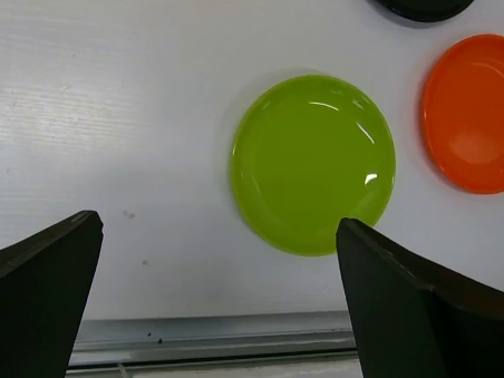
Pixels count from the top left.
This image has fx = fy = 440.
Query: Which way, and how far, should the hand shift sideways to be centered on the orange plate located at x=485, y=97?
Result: 9.8 in right
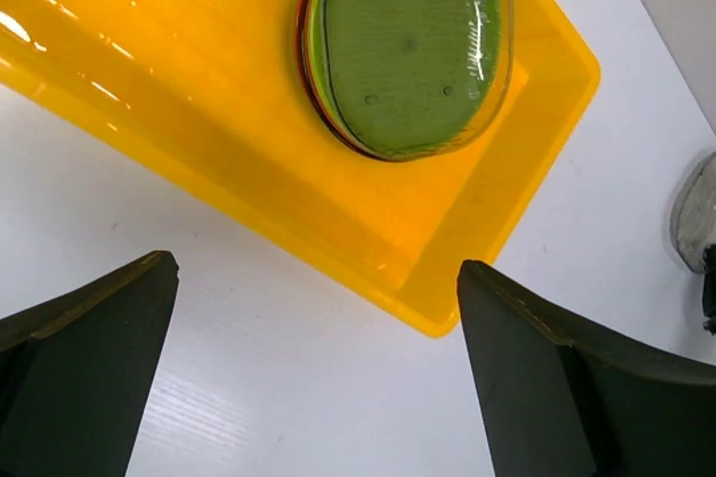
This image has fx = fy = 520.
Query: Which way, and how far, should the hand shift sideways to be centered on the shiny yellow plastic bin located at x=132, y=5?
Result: 4.4 in left
